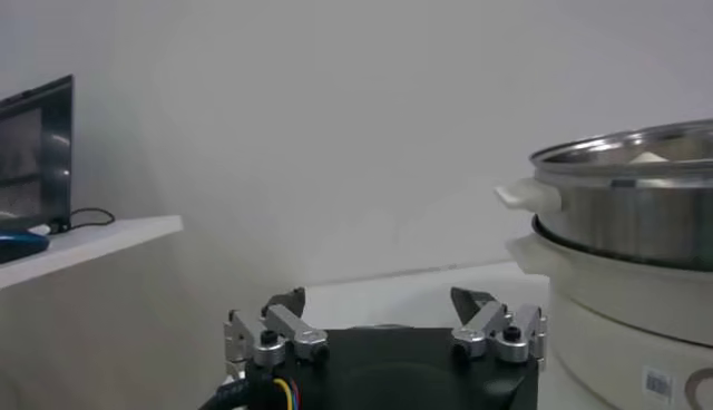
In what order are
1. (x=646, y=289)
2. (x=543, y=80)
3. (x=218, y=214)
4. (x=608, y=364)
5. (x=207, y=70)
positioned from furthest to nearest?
1. (x=218, y=214)
2. (x=207, y=70)
3. (x=543, y=80)
4. (x=608, y=364)
5. (x=646, y=289)

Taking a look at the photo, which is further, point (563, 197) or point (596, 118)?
point (596, 118)

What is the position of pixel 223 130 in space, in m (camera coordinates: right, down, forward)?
(-0.264, -0.149, 0.704)

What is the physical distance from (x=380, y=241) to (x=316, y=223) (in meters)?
0.130

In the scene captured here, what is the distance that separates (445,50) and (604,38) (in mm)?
258

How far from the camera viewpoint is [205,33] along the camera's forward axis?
0.671 meters

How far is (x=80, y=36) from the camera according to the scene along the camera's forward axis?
0.698m

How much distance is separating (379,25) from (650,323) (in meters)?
0.574

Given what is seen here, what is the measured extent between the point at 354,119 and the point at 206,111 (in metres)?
0.287

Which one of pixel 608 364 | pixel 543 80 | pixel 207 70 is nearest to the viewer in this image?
pixel 608 364

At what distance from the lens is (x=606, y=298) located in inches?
11.61

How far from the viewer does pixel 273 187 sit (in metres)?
0.717

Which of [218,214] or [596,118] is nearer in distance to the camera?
[596,118]

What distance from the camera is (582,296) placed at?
0.321m

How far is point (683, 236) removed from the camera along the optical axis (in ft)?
0.781

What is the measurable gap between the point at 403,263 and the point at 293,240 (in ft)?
0.737

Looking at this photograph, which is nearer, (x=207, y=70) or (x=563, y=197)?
(x=563, y=197)

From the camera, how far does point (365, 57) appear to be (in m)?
0.648

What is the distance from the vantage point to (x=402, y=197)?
0.694 meters

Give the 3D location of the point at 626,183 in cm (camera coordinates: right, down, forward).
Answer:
(19.0, -1.8, 25.8)

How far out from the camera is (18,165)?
665 millimetres

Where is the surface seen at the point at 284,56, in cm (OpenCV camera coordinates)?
(-13.7, -27.6, 66.3)

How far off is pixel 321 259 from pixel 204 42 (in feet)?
1.523
